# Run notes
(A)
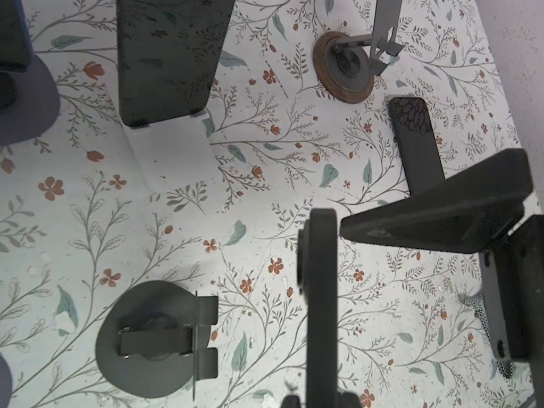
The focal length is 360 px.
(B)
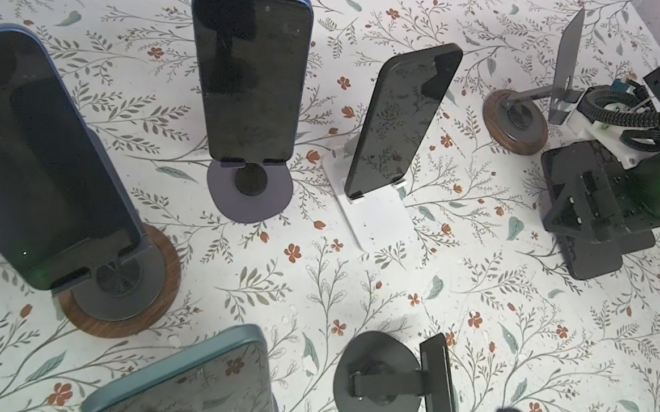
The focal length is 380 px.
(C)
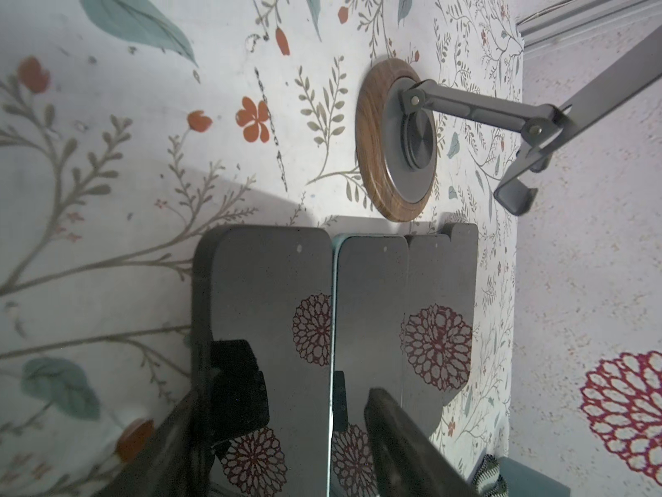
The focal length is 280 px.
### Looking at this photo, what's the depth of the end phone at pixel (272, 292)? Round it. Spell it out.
four inches

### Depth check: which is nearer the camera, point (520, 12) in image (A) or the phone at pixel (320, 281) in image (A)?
the phone at pixel (320, 281) in image (A)

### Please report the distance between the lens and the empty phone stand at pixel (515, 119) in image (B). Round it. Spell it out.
nineteen inches

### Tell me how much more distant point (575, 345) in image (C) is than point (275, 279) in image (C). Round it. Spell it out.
sixteen inches

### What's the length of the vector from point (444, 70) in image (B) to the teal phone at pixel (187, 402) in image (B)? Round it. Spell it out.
ten inches

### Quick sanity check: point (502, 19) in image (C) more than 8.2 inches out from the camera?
yep

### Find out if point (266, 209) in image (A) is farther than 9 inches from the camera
yep

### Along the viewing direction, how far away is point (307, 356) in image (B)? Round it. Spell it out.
thirteen inches

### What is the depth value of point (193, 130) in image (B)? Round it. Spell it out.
sixteen inches

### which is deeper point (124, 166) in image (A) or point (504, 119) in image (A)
point (504, 119) in image (A)

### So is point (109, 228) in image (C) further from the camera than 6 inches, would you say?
nope

